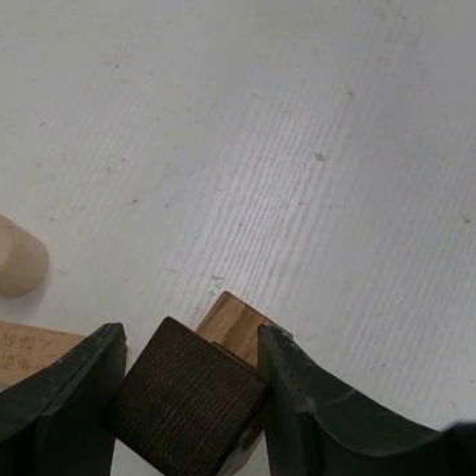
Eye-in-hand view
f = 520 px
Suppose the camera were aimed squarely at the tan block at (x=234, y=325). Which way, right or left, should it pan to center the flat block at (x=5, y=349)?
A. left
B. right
A
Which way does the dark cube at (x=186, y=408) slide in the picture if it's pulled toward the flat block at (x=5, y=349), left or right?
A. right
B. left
B
